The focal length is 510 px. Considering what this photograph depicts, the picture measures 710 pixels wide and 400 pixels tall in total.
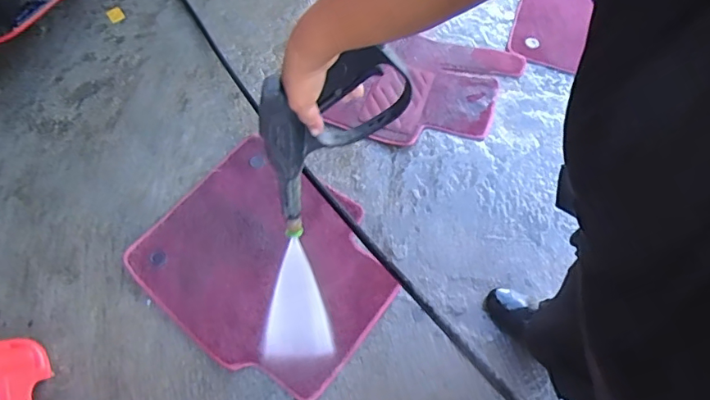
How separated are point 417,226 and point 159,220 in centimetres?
63.8

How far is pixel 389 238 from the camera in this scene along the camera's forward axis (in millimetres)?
1256

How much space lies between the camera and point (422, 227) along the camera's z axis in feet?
4.172

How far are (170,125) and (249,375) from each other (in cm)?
71.0

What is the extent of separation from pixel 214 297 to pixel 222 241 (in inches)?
5.58

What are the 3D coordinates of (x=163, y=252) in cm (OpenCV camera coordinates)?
(-45.0, 12.2, 119.2)

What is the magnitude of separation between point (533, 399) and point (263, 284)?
64.1cm

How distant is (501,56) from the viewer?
1551mm

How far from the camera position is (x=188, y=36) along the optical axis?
153.5 cm

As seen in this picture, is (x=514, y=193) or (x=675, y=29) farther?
(x=514, y=193)

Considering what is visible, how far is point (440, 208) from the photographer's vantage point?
1.302 meters

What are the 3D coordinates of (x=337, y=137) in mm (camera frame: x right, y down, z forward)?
(-23, -81, 654)

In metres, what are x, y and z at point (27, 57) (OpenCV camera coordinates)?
(-1.031, -0.448, 1.595)

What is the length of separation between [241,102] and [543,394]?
1049 mm

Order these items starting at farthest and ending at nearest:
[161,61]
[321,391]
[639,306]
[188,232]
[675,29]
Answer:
[161,61], [188,232], [321,391], [639,306], [675,29]

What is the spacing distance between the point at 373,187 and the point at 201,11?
0.833m

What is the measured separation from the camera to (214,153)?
4.395 feet

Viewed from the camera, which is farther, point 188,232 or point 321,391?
point 188,232

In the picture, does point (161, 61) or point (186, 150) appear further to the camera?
point (161, 61)

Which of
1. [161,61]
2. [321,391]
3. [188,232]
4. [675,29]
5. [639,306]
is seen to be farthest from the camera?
[161,61]

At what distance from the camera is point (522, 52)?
5.131 feet

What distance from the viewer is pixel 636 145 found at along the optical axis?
8.02 inches

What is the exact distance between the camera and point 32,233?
128.2 centimetres
